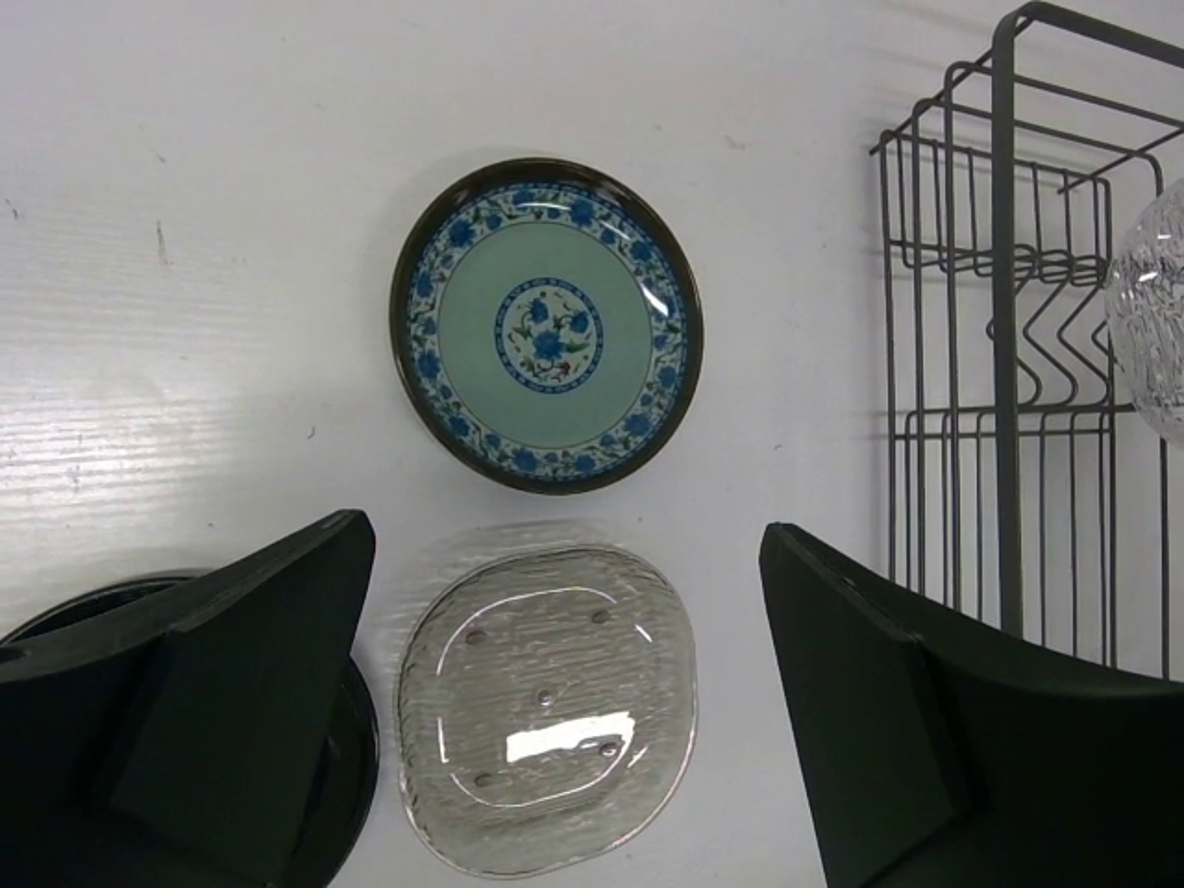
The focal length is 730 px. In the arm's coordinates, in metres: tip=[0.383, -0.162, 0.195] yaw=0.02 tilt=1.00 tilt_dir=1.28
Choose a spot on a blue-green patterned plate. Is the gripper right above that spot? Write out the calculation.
Blue-green patterned plate: at (548, 322)
Spot straight below the gripper: (397, 506)
Error right in the picture ~ 0.066 m
Error up in the picture ~ 0.085 m
Picture right, in the arm's axes = (cos(yaw), sin(yaw)) = (cos(0.02), sin(0.02)) = (1.000, 0.020)
Picture up, in the arm's axes = (-sin(yaw), cos(yaw)) = (-0.020, 1.000)
Move = error right * picture right + error up * picture up = 0.066 * (1.000, 0.020) + 0.085 * (-0.020, 1.000) = (0.064, 0.086) m
New position = tip + move = (0.383, -0.162) + (0.064, 0.086) = (0.447, -0.076) m
Distance to move = sqrt(0.064**2 + 0.086**2) = 0.107 m
Lined up (within 0.02 m)? 0.107 >= 0.02, so no
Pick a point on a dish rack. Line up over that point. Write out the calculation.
Dish rack: at (996, 148)
Spot straight below the gripper: (397, 506)
Error right in the picture ~ 0.228 m
Error up in the picture ~ 0.157 m
Picture right, in the arm's axes = (cos(yaw), sin(yaw)) = (cos(0.02), sin(0.02)) = (1.000, 0.020)
Picture up, in the arm's axes = (-sin(yaw), cos(yaw)) = (-0.020, 1.000)
Move = error right * picture right + error up * picture up = 0.228 * (1.000, 0.020) + 0.157 * (-0.020, 1.000) = (0.225, 0.162) m
New position = tip + move = (0.383, -0.162) + (0.225, 0.162) = (0.608, 0.000) m
Distance to move = sqrt(0.225**2 + 0.162**2) = 0.277 m
Already lined up (within 0.02 m)? 0.277 >= 0.02, so no
